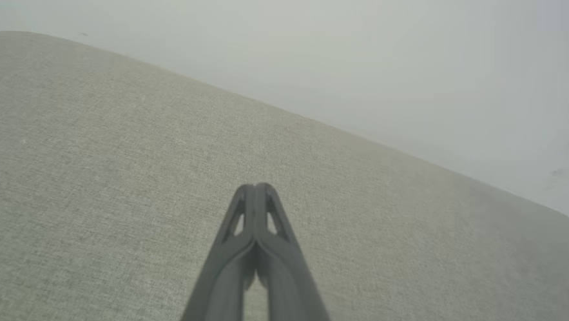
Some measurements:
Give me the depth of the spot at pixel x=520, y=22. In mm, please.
Around 604 mm
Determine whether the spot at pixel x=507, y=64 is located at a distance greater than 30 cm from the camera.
Yep
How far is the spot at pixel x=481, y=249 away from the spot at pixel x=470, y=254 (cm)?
Around 2.5 cm
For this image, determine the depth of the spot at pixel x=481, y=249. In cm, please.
Around 35.1 cm
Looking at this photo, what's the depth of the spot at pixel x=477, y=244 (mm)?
Around 356 mm
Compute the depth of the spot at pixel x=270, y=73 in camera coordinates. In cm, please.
Around 66.9 cm
